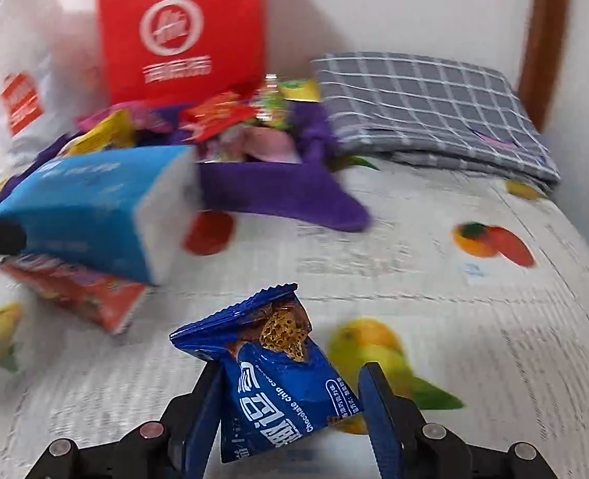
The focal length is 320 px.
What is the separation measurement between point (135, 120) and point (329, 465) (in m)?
0.395

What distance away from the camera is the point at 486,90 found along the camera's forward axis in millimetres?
410

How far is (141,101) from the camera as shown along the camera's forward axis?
0.404 meters

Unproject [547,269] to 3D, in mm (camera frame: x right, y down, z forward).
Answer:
(207, 16, 203)

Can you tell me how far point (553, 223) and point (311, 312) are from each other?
0.291 meters

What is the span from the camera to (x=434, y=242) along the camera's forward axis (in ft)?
0.726

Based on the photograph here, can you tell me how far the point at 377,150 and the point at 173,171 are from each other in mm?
215

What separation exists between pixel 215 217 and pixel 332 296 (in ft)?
0.371

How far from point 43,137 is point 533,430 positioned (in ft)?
2.113

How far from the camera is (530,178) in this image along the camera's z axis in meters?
0.340

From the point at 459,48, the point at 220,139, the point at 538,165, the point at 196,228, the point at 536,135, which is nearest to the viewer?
the point at 196,228

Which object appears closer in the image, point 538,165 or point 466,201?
point 466,201

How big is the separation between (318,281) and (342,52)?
0.402 meters

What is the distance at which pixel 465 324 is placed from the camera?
0.162 m

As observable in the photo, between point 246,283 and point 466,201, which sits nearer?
point 246,283

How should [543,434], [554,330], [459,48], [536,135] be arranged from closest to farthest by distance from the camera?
1. [543,434]
2. [554,330]
3. [536,135]
4. [459,48]

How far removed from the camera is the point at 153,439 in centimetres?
6.1

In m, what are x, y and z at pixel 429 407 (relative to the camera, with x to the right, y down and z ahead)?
(0.062, 0.074, 0.122)

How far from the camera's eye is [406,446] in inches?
2.45

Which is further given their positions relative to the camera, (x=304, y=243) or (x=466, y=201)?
(x=466, y=201)

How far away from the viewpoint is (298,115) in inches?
14.75

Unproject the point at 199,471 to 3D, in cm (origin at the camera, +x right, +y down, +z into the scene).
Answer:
(-2.5, 5.9, 6.4)

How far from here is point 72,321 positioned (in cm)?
15.7
